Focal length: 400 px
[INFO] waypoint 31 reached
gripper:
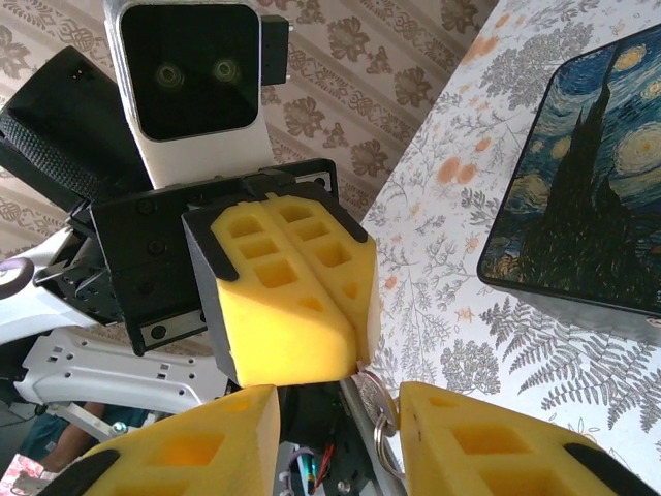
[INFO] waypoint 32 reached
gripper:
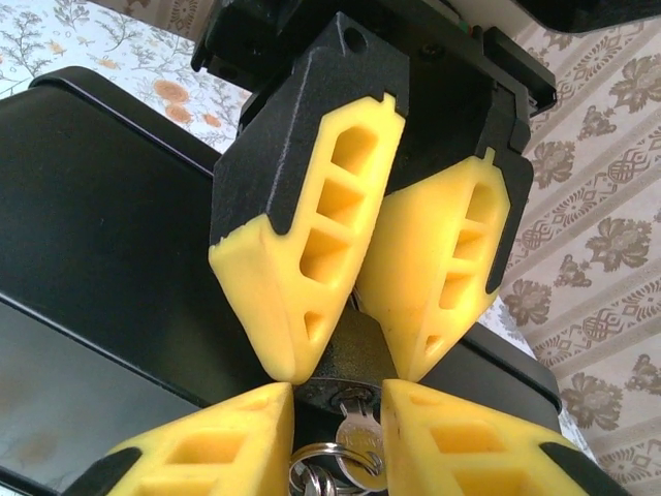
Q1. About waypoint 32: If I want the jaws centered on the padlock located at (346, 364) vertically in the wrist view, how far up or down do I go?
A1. 0.7 centimeters up

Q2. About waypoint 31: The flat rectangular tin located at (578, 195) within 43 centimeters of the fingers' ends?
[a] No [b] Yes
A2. [b] Yes

